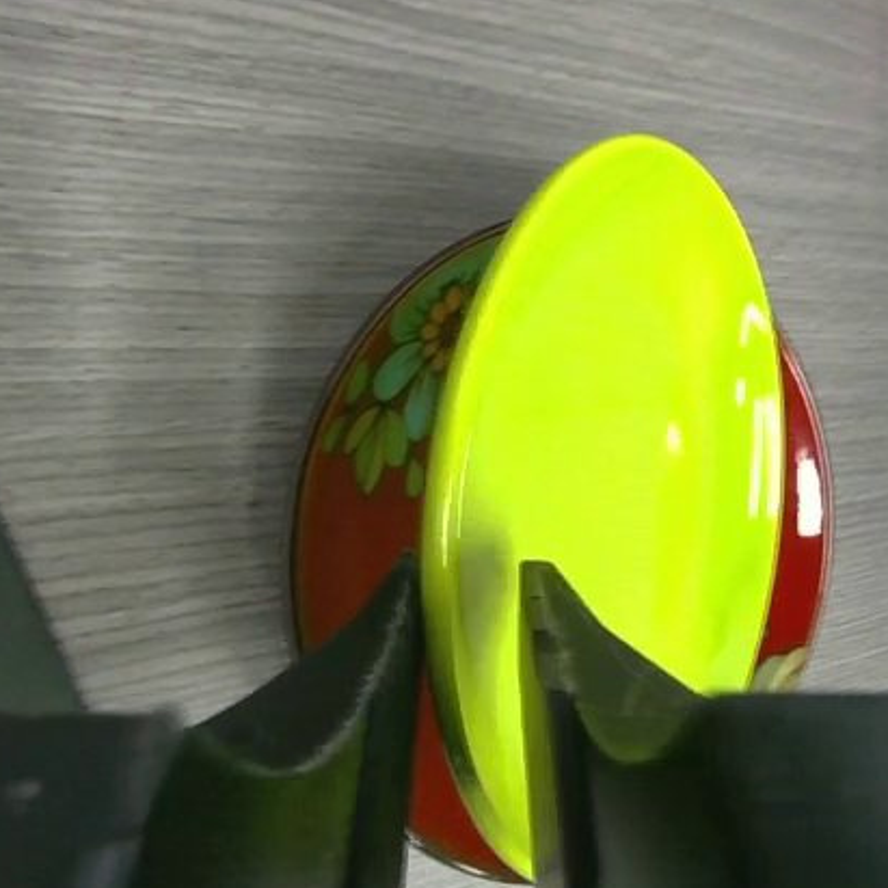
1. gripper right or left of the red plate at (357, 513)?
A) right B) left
A) right
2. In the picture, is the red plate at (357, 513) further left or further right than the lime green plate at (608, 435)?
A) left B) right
A) left
